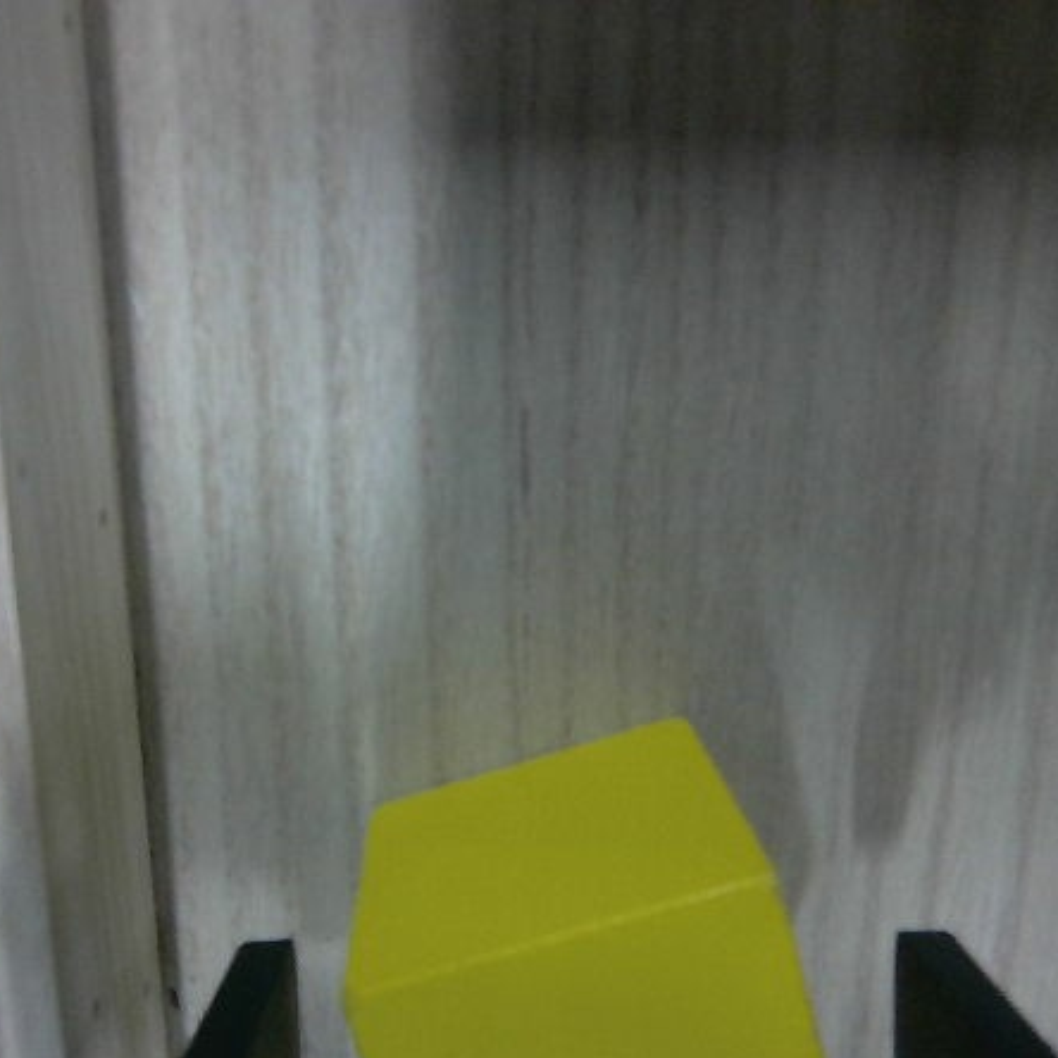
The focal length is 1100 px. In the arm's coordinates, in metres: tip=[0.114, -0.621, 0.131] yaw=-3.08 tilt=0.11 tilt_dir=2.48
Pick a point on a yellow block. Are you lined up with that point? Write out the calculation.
Yellow block: pixel (575, 975)
Spot straight below the gripper: (590, 972)
Offset right in the picture ~ -0.007 m
Offset up in the picture ~ 0.021 m
Picture right, in the arm's axes = (cos(yaw), sin(yaw)) = (cos(-3.08), sin(-3.08)) = (-0.998, -0.062)
Picture up, in the arm's axes = (-sin(yaw), cos(yaw)) = (0.062, -0.998)
Move = offset right * picture right + offset up * picture up = -0.007 * (-0.998, -0.062) + 0.021 * (0.062, -0.998) = (0.008, -0.021) m
New position = tip + move = (0.114, -0.621) + (0.008, -0.021) = (0.122, -0.642) m
Length of the move = sqrt(0.008**2 + (-0.021)**2) = 0.022 m
Lined up (within 0.02 m)? 0.022 >= 0.02, so no
